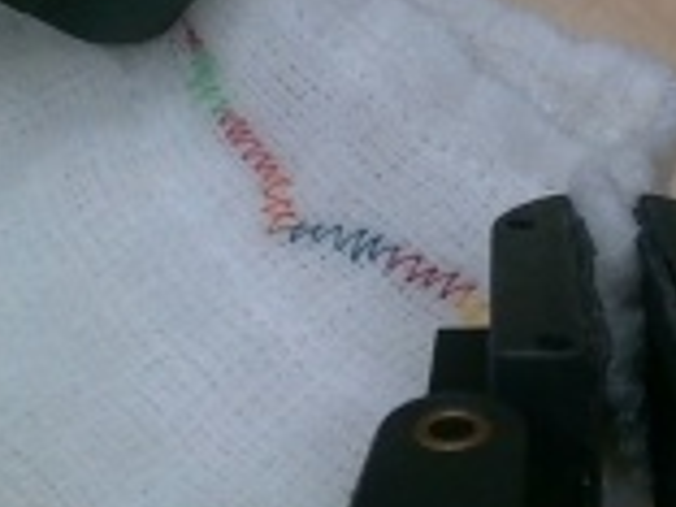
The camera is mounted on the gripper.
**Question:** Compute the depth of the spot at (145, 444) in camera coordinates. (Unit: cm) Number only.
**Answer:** 10.3

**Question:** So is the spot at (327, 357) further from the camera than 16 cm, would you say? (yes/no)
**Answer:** no

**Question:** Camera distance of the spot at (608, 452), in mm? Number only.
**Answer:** 86

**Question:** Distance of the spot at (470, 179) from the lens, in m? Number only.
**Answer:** 0.108

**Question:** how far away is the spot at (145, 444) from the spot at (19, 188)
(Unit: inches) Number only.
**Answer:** 1.7

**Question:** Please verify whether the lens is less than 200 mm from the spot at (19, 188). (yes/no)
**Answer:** yes

